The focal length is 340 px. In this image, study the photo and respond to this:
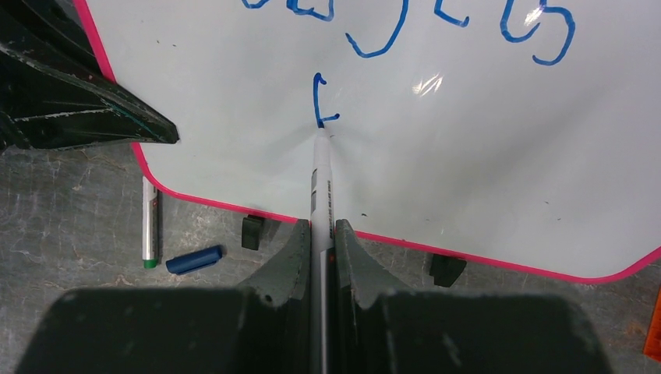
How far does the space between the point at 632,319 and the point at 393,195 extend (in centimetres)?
25.4

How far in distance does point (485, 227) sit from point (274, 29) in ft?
0.57

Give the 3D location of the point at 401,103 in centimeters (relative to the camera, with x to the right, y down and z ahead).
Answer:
(3.6, -4.3, 16.8)

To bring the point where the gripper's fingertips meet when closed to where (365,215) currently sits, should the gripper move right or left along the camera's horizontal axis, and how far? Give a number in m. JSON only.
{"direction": "right", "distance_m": 0.027}

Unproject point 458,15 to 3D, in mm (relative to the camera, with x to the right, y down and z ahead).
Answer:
(52, -69, 134)

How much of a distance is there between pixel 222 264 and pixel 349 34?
204mm

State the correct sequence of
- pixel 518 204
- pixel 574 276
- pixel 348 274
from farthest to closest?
pixel 574 276 → pixel 518 204 → pixel 348 274

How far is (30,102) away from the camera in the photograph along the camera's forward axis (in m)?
0.18

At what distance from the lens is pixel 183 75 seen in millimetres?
178

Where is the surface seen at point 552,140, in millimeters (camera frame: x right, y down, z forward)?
(112, -24, 167)

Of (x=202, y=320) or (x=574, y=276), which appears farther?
(x=574, y=276)

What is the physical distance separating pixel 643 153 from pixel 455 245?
0.12 m

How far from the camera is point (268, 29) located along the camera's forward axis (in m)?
0.15

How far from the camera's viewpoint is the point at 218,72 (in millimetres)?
174

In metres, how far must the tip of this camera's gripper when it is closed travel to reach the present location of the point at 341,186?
0.07

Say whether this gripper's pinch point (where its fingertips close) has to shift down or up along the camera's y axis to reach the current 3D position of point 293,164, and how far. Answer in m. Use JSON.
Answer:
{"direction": "up", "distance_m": 0.032}

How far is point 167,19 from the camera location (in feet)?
0.52

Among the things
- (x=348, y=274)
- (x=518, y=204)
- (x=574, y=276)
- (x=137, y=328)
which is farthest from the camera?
(x=574, y=276)

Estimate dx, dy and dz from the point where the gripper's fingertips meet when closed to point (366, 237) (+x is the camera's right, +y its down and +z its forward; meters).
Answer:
(0.029, 0.019, 0.100)

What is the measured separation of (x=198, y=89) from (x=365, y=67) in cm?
9.3

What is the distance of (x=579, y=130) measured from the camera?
6.31 inches

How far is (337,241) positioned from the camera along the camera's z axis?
10.7 cm

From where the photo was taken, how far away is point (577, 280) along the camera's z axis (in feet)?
0.79

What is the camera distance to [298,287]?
72 millimetres

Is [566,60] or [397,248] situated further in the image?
[397,248]
